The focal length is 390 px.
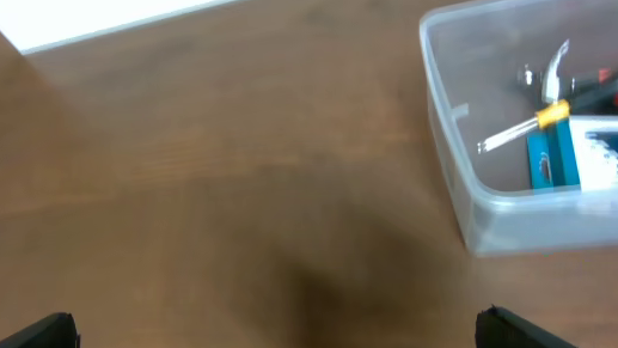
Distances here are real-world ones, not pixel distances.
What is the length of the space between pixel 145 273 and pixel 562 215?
0.333 meters

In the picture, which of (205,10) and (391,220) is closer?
(391,220)

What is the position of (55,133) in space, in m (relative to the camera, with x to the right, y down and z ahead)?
(-0.345, -0.056, 0.510)

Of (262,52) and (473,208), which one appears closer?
(473,208)

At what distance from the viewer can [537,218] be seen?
9.51 inches

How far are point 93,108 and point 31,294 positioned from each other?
26.8 cm

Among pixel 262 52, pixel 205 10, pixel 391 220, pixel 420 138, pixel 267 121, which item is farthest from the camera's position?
pixel 205 10

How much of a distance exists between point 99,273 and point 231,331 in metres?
0.155

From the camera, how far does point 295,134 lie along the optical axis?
0.417 meters

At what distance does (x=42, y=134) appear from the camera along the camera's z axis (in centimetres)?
51.5

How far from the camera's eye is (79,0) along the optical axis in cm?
60.3

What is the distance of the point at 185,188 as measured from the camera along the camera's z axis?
1.325 feet

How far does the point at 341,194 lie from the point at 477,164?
123 mm

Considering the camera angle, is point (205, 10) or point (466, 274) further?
point (205, 10)

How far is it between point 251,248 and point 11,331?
24.3 cm

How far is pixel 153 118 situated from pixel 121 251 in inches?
7.26

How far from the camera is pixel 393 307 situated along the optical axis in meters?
0.293

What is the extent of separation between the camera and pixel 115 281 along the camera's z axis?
1.155 ft

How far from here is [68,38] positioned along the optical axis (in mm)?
654

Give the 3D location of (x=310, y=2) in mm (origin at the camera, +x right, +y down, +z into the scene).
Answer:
(1, -242, 561)

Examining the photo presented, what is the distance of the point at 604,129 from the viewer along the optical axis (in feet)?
1.055

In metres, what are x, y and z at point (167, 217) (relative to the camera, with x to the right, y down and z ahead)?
(-0.144, 0.044, 0.386)

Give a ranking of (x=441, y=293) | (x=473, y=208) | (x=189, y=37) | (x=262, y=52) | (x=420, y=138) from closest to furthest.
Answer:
1. (x=473, y=208)
2. (x=441, y=293)
3. (x=420, y=138)
4. (x=262, y=52)
5. (x=189, y=37)
